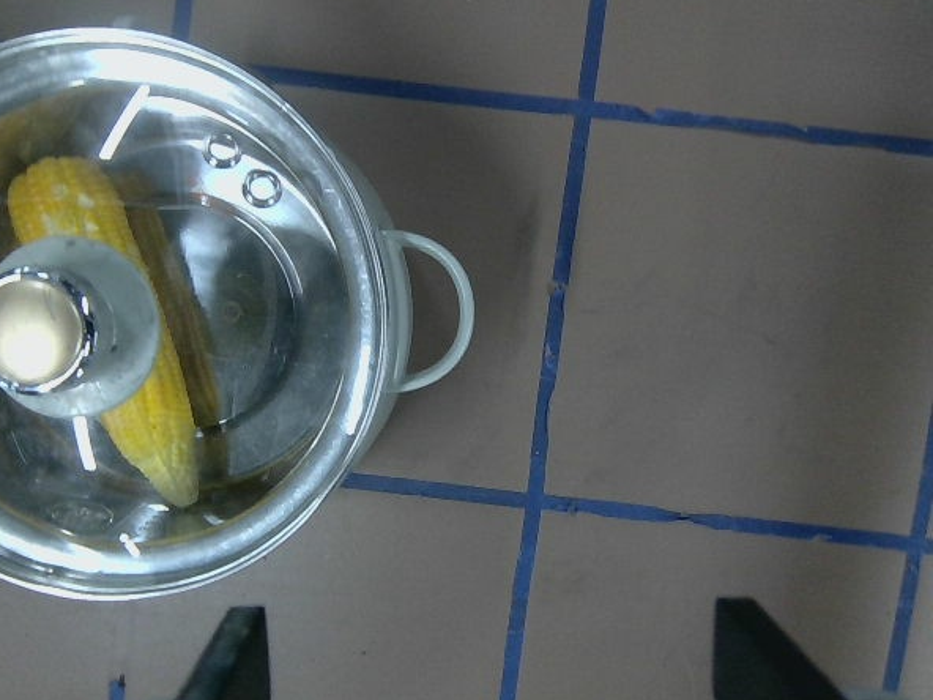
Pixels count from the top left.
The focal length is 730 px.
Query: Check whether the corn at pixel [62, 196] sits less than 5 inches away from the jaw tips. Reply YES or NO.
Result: NO.
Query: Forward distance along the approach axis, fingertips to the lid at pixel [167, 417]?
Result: Only counting the approach direction, the lid at pixel [167, 417] is forward of the fingertip plane by 19.3 centimeters.
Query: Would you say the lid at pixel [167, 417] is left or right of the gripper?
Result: The lid at pixel [167, 417] lies to the gripper's left.
